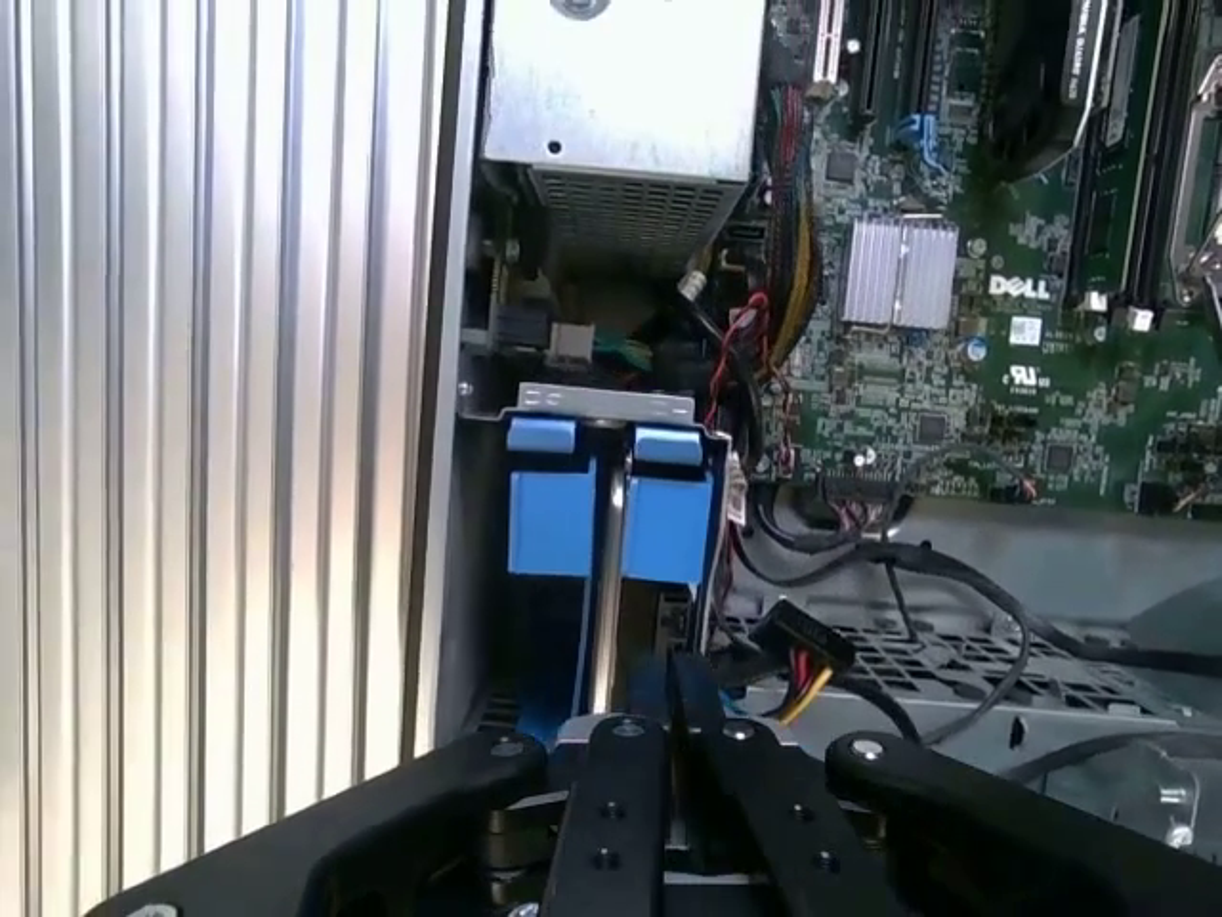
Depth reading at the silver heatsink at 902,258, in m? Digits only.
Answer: 0.315
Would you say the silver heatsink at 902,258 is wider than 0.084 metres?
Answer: no
